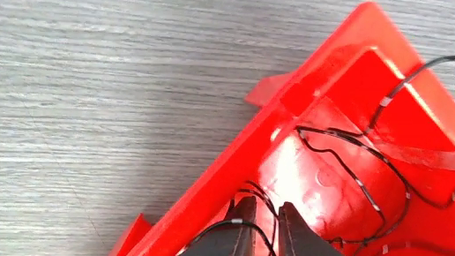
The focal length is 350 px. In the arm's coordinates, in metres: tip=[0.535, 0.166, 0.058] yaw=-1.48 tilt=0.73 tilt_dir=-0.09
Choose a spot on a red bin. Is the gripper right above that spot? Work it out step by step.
Red bin: pixel (342, 69)
Spot straight below the gripper: (257, 191)
Error right in the image: about 0.015 m
Error up in the image: about 0.053 m
Image right, in the arm's axes = (cos(yaw), sin(yaw)) = (cos(-1.48), sin(-1.48)) = (0.091, -0.996)
Image up, in the arm's axes = (-sin(yaw), cos(yaw)) = (0.996, 0.091)
Move = error right * image right + error up * image up = 0.015 * (0.091, -0.996) + 0.053 * (0.996, 0.091) = (0.054, -0.010) m
Goal = tip + move = (0.535, 0.166) + (0.054, -0.010) = (0.589, 0.156) m
Length of the move = sqrt(0.054^2 + (-0.010)^2) = 0.055 m
Lined up (within 0.02 m)? 0.055 >= 0.02, so no
